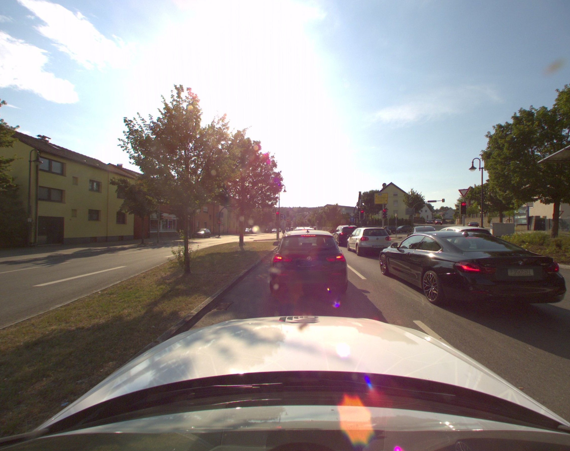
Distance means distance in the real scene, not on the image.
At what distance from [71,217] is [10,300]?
19999 millimetres

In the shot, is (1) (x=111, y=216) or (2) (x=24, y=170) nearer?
(2) (x=24, y=170)

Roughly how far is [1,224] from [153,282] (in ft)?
60.7

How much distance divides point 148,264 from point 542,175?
21.0m

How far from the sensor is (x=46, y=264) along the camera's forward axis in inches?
436

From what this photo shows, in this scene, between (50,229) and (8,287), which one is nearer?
(8,287)

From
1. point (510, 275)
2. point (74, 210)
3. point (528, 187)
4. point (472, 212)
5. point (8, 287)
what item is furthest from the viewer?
point (472, 212)

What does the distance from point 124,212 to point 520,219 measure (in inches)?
2145

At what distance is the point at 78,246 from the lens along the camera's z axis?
20377 mm

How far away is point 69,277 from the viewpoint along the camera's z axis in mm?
7973

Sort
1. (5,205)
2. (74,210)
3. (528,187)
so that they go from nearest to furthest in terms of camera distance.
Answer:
(528,187), (5,205), (74,210)

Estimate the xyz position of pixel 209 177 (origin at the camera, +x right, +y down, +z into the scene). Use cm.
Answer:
(-200, -126, 647)

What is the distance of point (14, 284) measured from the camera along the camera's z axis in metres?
7.12

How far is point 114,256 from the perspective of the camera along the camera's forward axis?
13927 millimetres

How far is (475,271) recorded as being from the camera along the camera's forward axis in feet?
12.4

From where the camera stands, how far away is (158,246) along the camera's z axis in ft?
69.1

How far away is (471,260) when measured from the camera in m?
3.84

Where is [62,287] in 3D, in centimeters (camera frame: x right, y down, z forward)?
(-584, 161, 661)

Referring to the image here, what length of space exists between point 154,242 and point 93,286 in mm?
22713

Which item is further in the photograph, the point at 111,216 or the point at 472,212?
the point at 472,212

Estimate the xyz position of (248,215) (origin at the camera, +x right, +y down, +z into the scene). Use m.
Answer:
(-9.57, -2.63, 63.60)

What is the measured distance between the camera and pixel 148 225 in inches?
1263

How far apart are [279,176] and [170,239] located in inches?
877
